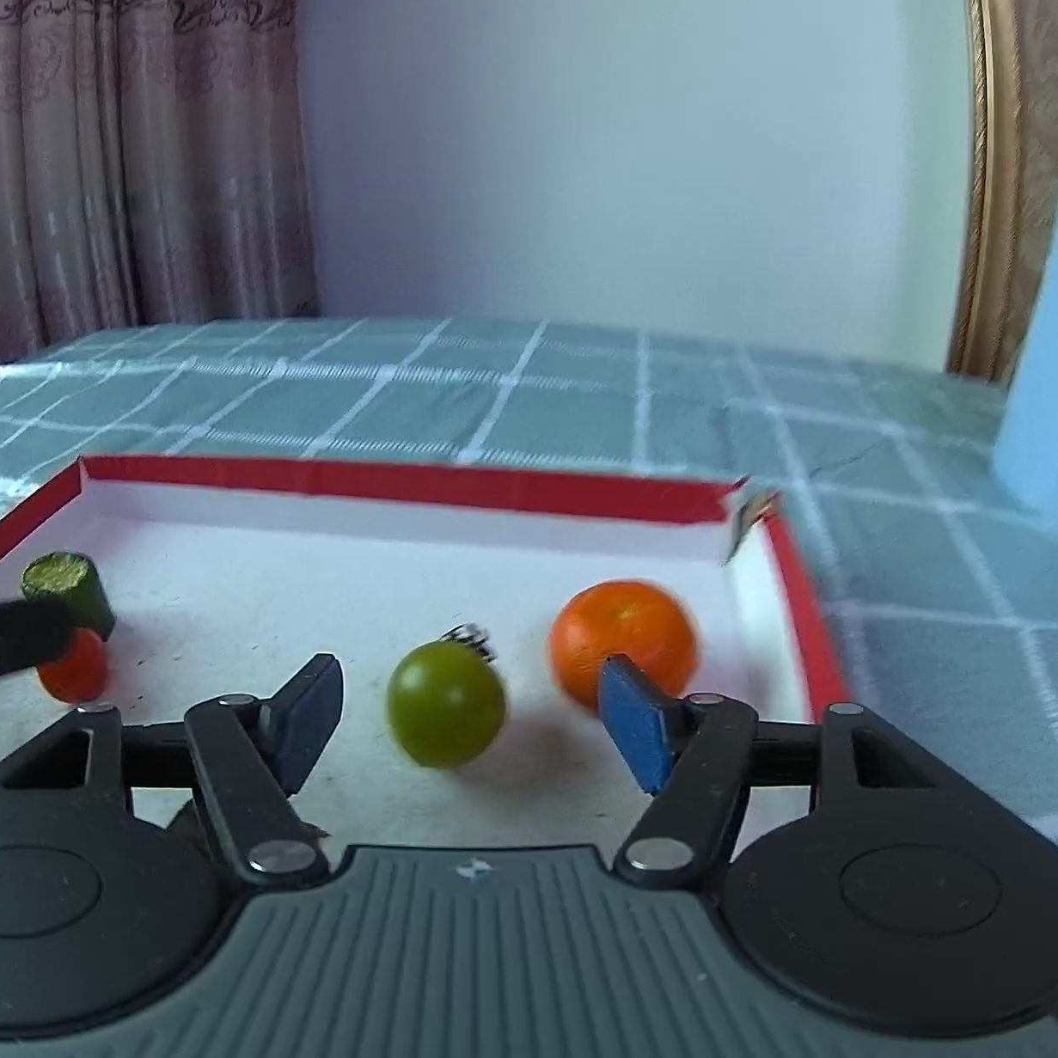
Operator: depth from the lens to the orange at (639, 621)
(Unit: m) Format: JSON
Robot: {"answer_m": 0.176}
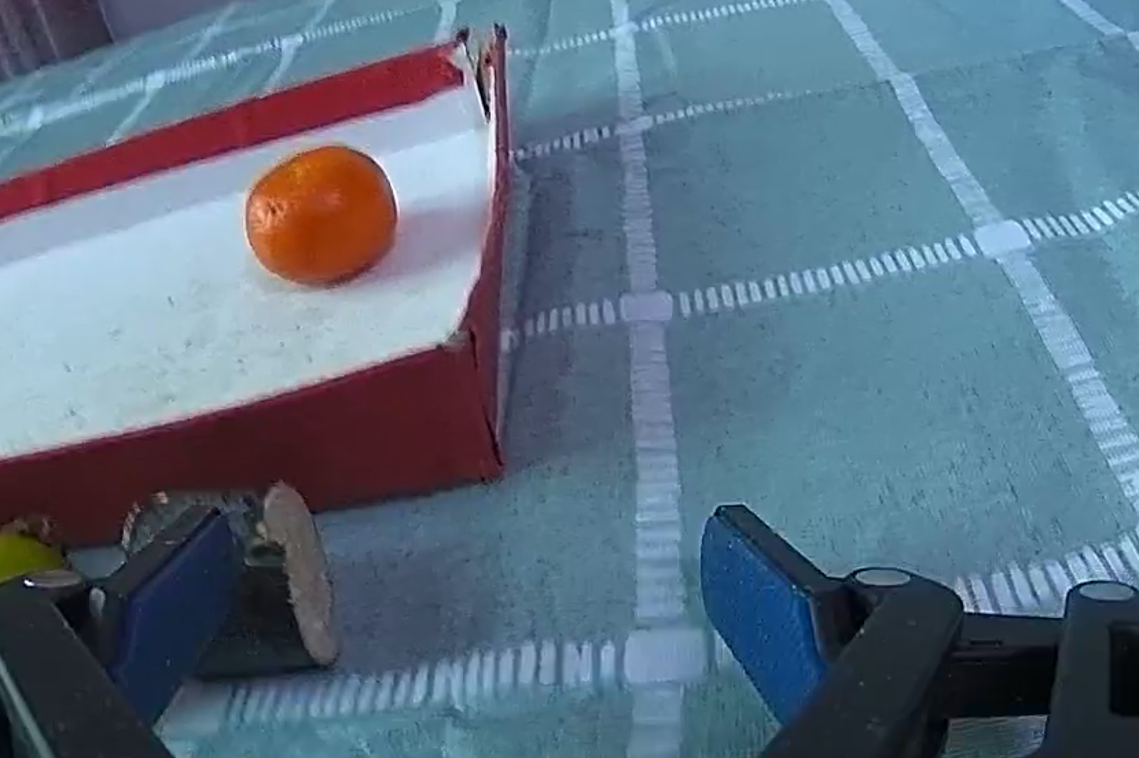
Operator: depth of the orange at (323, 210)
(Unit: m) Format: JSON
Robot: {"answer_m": 0.288}
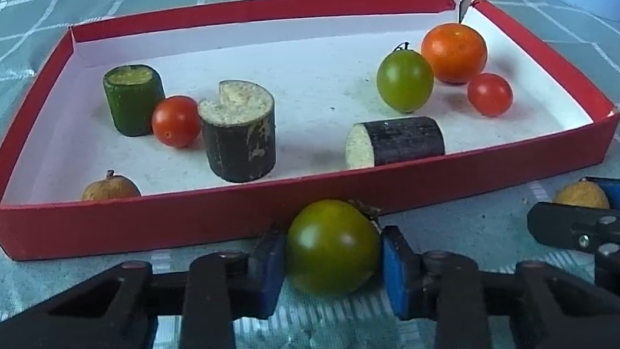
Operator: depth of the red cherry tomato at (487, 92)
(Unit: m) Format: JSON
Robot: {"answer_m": 0.247}
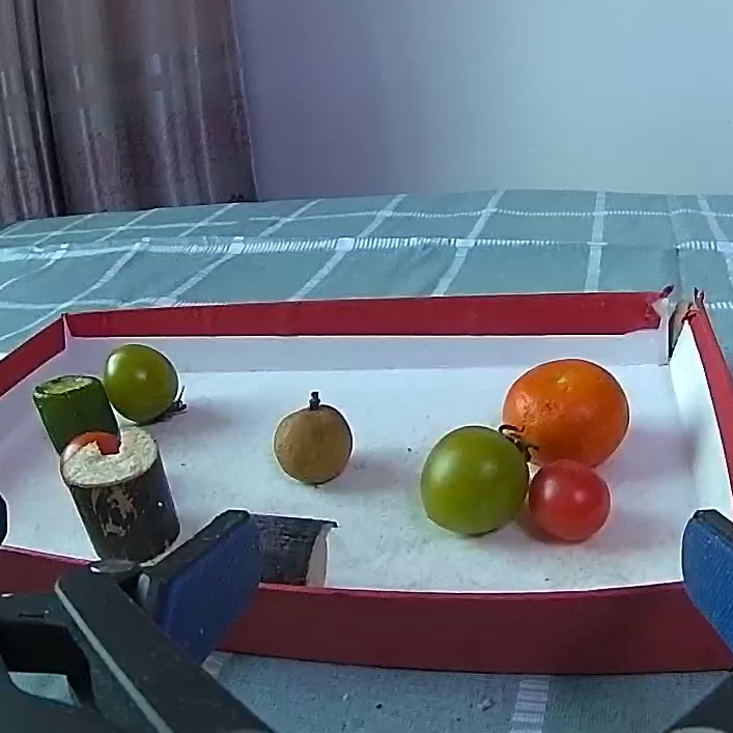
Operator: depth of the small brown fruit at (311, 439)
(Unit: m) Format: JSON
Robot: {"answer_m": 0.274}
